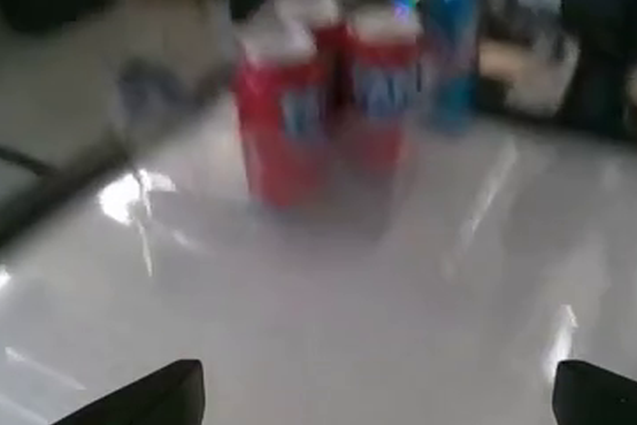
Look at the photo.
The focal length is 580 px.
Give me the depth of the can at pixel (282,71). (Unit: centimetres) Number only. 39.6
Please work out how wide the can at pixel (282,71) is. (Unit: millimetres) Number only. 63
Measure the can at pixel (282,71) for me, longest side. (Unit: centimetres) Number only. 13.4
